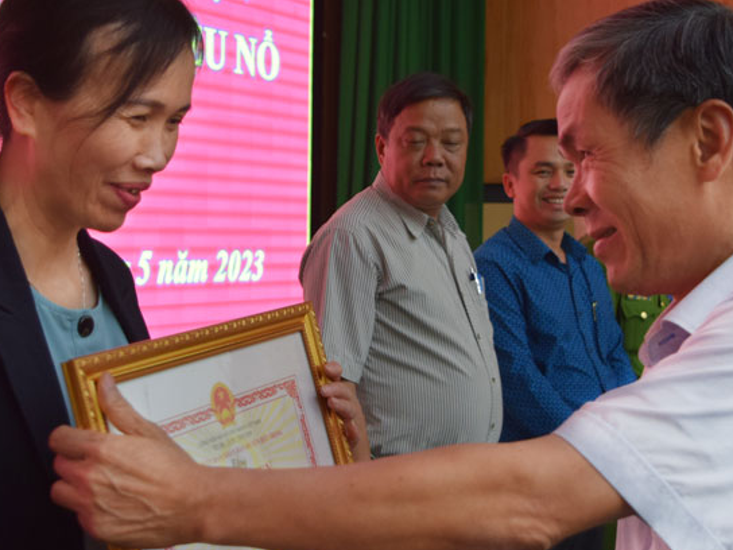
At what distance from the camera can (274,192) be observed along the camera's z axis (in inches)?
172

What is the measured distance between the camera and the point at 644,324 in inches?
136

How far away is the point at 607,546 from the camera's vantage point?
10.7 feet

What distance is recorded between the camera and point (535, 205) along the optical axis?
3101 mm

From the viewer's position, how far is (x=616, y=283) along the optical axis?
3.91 ft

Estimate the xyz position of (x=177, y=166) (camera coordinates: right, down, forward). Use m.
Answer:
(-0.72, -0.41, 3.81)

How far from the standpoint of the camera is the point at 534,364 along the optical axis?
2942 mm

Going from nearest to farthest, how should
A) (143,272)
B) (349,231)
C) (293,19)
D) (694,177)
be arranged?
(694,177), (349,231), (143,272), (293,19)

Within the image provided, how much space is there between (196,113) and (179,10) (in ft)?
8.91

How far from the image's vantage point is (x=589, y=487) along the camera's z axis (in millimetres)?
901

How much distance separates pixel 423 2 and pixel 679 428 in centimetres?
471

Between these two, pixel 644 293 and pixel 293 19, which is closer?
pixel 644 293

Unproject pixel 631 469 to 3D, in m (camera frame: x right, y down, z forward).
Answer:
(0.23, 0.17, 0.89)

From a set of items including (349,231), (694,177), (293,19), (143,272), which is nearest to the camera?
(694,177)

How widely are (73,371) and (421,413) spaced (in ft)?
5.81

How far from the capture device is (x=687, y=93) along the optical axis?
1.09 m

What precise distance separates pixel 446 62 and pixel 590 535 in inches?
127

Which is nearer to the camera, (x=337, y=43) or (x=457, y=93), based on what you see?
(x=457, y=93)

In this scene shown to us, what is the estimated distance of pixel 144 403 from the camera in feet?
3.31

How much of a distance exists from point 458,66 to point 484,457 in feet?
16.1

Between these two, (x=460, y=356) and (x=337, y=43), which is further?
(x=337, y=43)

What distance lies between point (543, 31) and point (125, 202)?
5103 millimetres

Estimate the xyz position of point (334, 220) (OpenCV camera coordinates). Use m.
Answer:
(-0.08, -0.14, 2.67)
